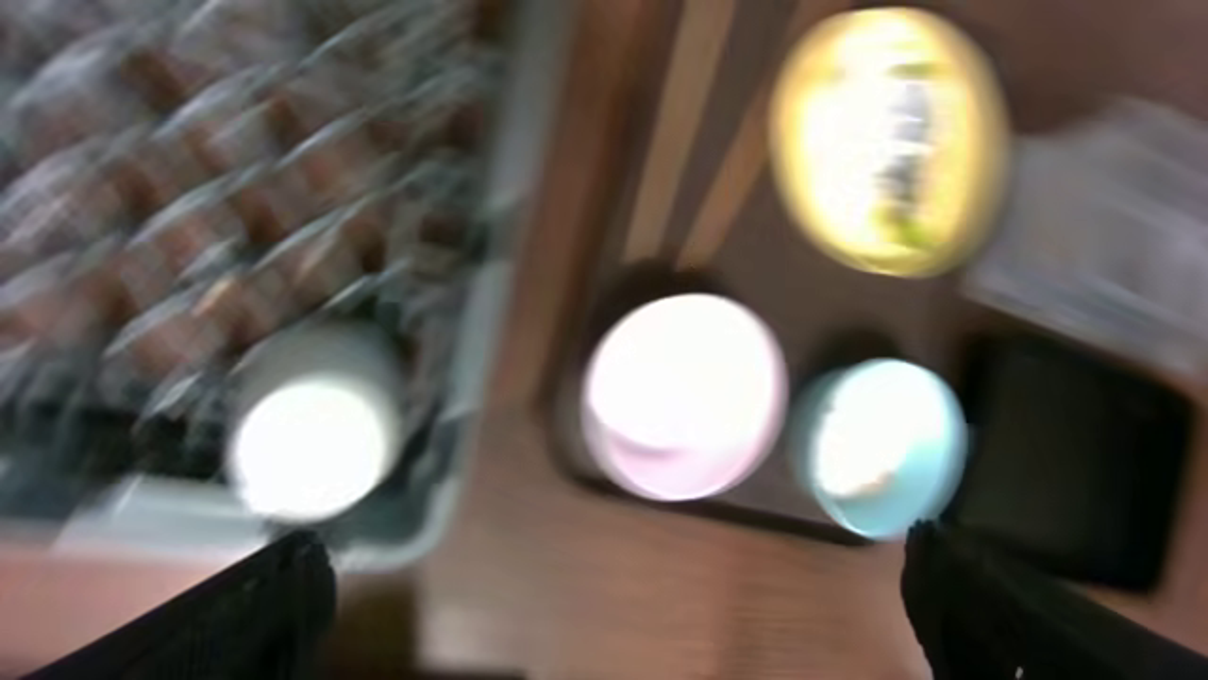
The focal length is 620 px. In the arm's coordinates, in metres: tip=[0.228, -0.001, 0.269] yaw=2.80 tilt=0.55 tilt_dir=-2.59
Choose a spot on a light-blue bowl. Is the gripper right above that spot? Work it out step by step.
Light-blue bowl: at (878, 512)
Spot straight below the gripper: (455, 404)
Gap right in the image ≈ 0.307 m
Gap up in the image ≈ -0.099 m
Image right, in the arm's axes = (cos(yaw), sin(yaw)) = (cos(2.80), sin(2.80)) = (-0.942, 0.335)
Image up, in the arm's axes = (-sin(yaw), cos(yaw)) = (-0.335, -0.942)
Move = gap right · image right + gap up · image up = 0.307 · (-0.942, 0.335) + (-0.099) · (-0.335, -0.942) = (-0.256, 0.196) m
Target = tip + move = (0.228, -0.001) + (-0.256, 0.196) = (-0.028, 0.195) m
Distance to move = √((-0.256)² + 0.196²) = 0.322 m
Lined up (within 0.02 m)? 0.322 ≥ 0.02, so no
